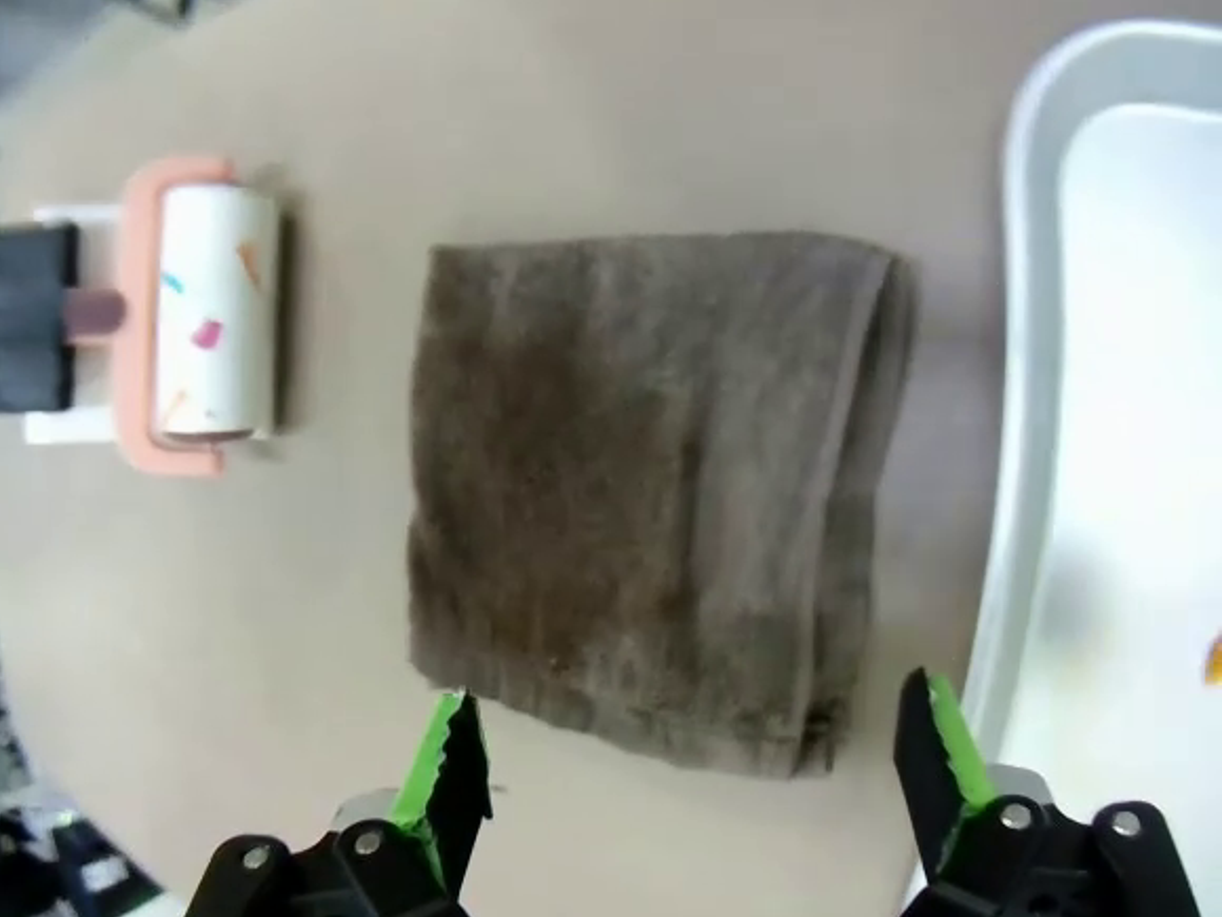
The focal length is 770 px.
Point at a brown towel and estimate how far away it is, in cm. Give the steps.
Position in the image: (654, 479)
Opposite edges: (606, 740), (682, 236)
Apparent size = √((682 − 606)² + (740 − 236)²) = 510 px
Actual size ≈ 15.5 cm
Depth = focal length × actual size / apparent size = 770 × 15.5 / 510 = 23.4 cm
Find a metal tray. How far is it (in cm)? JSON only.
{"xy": [1022, 374], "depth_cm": 15.5}
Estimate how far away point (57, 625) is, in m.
0.496
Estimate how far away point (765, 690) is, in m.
0.202
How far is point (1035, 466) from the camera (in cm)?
16.4
